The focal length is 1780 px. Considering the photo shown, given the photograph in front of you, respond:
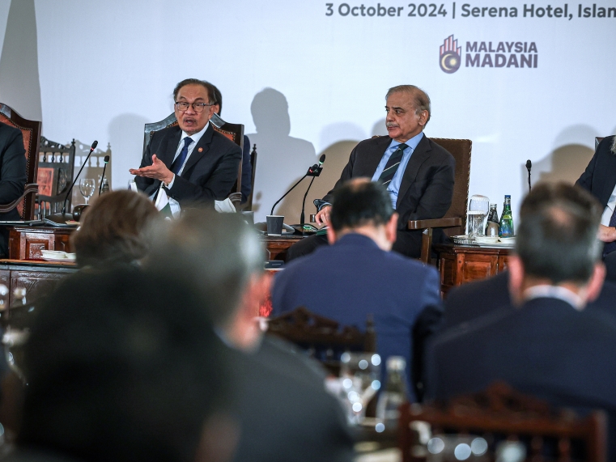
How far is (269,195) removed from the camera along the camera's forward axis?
13.2m

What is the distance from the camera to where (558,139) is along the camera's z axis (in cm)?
1243

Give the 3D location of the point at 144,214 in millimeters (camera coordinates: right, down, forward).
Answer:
(-435, -45, 4750)

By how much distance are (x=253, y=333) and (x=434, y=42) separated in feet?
31.9

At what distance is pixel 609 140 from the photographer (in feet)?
32.5

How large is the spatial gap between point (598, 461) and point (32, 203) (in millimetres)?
8764

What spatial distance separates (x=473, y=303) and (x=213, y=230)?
1728mm

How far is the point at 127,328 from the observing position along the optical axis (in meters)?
1.57

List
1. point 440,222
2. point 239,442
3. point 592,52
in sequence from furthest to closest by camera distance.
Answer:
point 592,52, point 440,222, point 239,442

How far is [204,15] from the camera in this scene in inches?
518

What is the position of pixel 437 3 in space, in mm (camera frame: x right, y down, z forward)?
(907, -1592, 12480)

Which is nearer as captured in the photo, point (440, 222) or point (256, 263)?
point (256, 263)

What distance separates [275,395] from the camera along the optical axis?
8.81 ft

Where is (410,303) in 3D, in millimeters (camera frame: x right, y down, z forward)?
(279, 197, 4838)

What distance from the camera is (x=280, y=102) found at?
1306cm

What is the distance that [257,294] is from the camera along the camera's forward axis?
10.5ft

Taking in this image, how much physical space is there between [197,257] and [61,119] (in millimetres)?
10863

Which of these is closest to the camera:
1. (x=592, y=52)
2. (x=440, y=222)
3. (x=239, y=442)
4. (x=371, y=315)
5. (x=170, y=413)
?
(x=170, y=413)

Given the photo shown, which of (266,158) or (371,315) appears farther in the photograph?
(266,158)

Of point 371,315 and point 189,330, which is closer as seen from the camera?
point 189,330

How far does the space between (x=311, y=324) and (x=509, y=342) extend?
3.87 feet

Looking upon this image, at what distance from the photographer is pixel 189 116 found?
11.2 meters

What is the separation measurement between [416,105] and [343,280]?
5.83 meters
